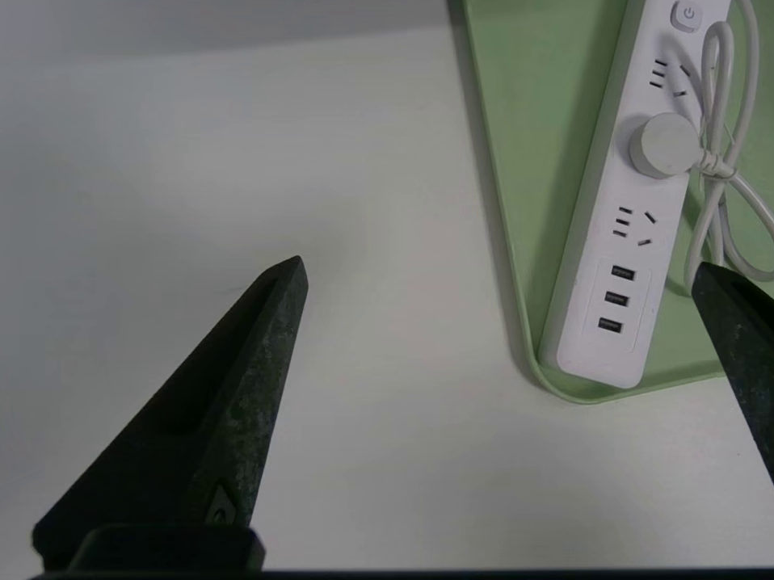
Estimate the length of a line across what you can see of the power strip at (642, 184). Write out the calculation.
Real span ≈ 5.4 cm
Endpoints: (585, 171), (684, 195)
Span in the image = √((684 - 585)² + (195 - 171)²) = 102 px
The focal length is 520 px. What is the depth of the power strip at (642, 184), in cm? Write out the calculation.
Distance = focal length × real span / span in the image = 520 × 5.4 / 102 = 27.5 cm
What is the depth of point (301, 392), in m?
0.272
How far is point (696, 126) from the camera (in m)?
0.278
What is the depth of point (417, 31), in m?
0.295
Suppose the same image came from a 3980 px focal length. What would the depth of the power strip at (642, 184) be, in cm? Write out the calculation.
Distance = focal length × real span / span in the image = 3980 × 5.4 / 102 = 210.7 cm
